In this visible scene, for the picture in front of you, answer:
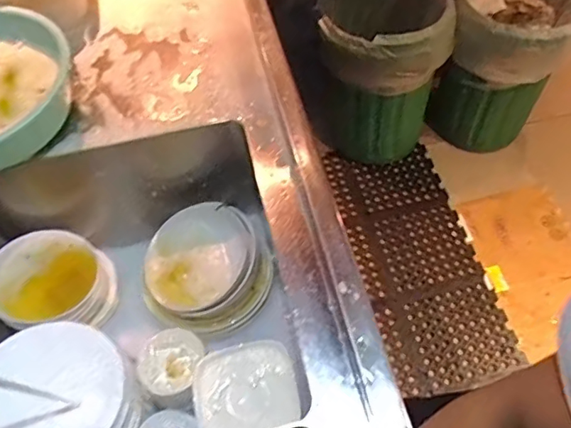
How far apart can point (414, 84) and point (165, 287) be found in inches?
35.93

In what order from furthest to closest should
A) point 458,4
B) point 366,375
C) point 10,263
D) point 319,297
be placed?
point 458,4, point 10,263, point 319,297, point 366,375

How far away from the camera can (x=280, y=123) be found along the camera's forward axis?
0.88 metres

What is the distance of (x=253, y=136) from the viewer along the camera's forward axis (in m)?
0.91

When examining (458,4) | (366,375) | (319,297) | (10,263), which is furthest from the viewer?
(458,4)

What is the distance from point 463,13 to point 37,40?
115.1 cm

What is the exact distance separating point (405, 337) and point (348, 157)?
0.71 metres

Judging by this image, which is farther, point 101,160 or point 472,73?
point 472,73

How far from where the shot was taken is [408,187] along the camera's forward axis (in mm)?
1823

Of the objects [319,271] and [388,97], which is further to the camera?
[388,97]

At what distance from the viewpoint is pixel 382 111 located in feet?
5.51

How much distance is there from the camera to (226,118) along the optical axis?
936mm

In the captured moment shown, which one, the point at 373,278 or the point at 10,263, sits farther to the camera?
the point at 373,278

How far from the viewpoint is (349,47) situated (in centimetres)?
141.5

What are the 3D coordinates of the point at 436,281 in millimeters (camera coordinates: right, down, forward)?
(470, 209, 1610)

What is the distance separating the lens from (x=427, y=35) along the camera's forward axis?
4.522 ft

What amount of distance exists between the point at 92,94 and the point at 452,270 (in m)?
1.15

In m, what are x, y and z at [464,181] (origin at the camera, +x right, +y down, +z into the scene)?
(0.696, -0.126, 1.988)

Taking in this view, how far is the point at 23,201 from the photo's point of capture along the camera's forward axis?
41.30 inches

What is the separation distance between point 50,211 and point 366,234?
3.184 ft

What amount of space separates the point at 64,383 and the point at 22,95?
0.47 metres

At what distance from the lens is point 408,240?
169.5cm

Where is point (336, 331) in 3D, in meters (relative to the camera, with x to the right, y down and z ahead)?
(0.072, 0.161, 0.726)
